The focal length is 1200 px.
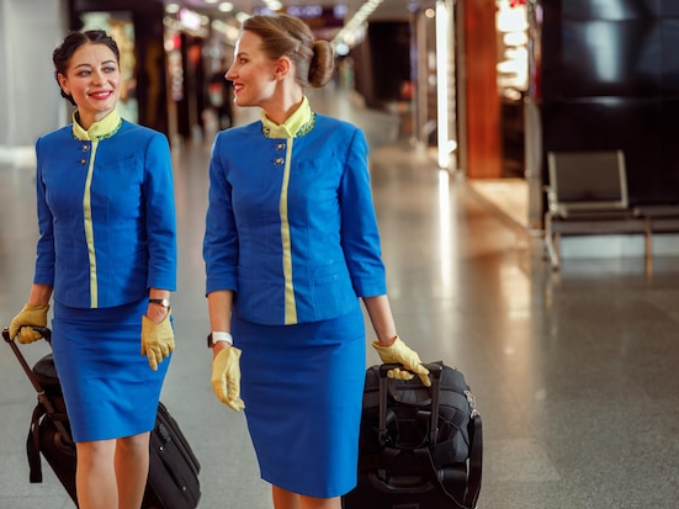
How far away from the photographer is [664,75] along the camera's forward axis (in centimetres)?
1019

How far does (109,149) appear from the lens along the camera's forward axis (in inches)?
130

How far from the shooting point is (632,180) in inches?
408

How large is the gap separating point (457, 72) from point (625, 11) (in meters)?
6.77

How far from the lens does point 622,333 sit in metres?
7.08

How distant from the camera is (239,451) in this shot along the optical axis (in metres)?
4.93

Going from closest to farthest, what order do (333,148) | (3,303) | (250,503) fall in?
(333,148), (250,503), (3,303)

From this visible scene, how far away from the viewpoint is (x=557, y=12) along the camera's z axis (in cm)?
1007

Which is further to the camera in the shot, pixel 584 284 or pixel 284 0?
pixel 284 0

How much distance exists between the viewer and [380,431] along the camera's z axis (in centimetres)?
313

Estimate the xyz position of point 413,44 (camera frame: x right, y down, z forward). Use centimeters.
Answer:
(156, -443, 2546)

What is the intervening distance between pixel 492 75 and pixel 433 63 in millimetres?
4262

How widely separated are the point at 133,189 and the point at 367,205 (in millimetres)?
739

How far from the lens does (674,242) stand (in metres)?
9.94

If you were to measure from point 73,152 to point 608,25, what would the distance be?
7.61 meters

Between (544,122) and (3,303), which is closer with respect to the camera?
(3,303)

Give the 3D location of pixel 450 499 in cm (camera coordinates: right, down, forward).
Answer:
(29, 65, 320)

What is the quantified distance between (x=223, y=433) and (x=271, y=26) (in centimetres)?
273

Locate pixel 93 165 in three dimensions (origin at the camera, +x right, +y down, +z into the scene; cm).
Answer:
(-67, -24, 328)

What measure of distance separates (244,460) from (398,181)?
40.4 ft

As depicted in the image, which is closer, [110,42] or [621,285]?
[110,42]

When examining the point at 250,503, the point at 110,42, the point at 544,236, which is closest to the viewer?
the point at 110,42

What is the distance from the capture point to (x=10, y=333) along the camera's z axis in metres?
3.45
